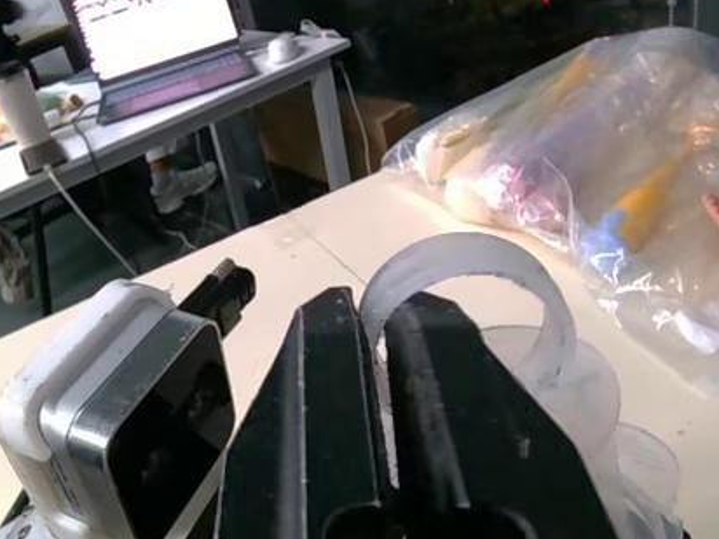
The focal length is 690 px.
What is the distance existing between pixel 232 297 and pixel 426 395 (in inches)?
4.58

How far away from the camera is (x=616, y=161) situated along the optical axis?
58.5 centimetres

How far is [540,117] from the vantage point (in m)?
0.64

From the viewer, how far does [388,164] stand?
71.7 centimetres

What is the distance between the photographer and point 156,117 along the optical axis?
53.34 inches

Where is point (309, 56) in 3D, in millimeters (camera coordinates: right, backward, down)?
(-109, -1491, -457)

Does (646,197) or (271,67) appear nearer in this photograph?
(646,197)

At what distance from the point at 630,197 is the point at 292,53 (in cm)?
111.3

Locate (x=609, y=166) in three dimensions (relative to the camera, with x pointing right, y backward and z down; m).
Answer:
(0.201, -0.581, -0.083)

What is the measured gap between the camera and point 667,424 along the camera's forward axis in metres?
0.40

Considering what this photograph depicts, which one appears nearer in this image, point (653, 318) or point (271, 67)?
point (653, 318)

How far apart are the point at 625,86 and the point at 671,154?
0.10m

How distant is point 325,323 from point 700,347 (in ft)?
1.37

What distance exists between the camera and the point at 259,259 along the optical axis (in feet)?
2.17

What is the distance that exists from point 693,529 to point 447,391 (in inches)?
12.95

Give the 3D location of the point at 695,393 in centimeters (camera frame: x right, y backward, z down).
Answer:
(19.3, -41.5, 7.2)

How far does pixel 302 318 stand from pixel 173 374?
6.4 cm

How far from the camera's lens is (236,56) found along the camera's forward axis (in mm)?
1570

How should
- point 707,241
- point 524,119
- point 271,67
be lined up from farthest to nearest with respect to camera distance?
1. point 271,67
2. point 524,119
3. point 707,241

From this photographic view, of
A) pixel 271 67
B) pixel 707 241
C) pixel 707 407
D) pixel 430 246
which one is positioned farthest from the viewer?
pixel 271 67

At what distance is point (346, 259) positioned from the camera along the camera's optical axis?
0.62 metres

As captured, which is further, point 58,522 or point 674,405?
point 674,405

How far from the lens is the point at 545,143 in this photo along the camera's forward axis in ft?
1.97
